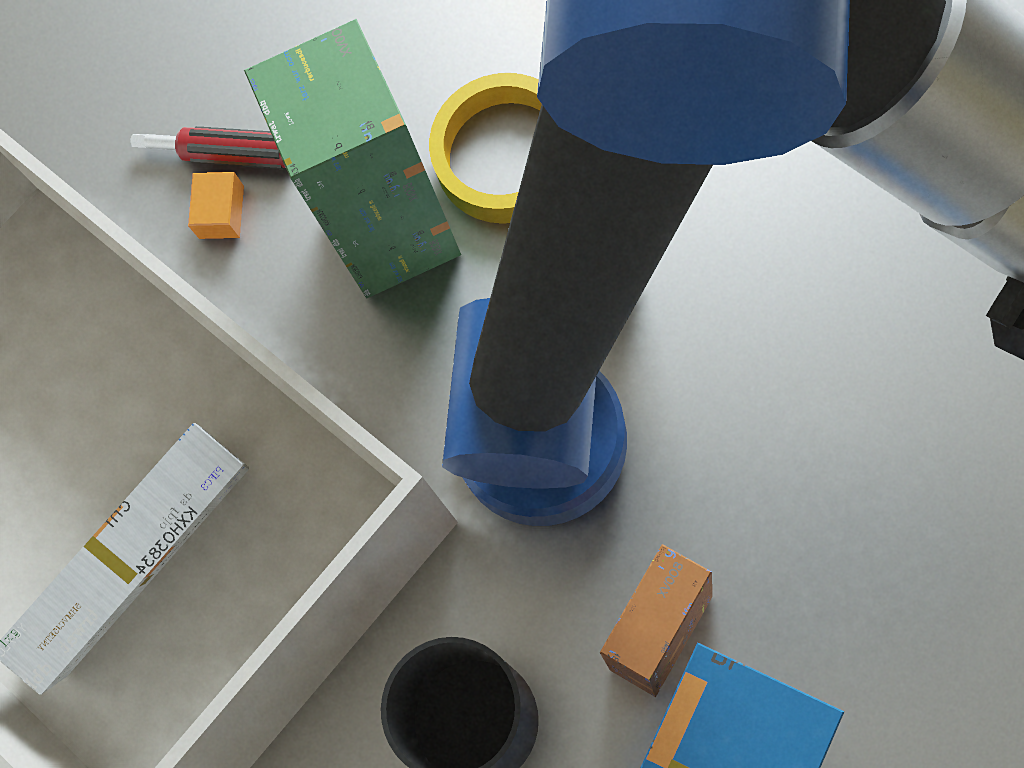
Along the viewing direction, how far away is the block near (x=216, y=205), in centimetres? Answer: approx. 98.9cm
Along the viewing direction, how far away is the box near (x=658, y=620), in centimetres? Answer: approx. 81.4cm
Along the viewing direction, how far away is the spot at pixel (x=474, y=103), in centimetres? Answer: approx. 99.9cm
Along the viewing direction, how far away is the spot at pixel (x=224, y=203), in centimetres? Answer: approx. 98.8cm
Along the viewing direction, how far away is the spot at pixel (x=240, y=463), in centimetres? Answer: approx. 86.8cm
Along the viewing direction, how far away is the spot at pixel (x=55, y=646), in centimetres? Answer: approx. 84.7cm
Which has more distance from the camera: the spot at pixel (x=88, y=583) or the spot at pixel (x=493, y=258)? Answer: the spot at pixel (x=493, y=258)
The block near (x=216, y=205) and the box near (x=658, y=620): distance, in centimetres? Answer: approx. 40.0cm
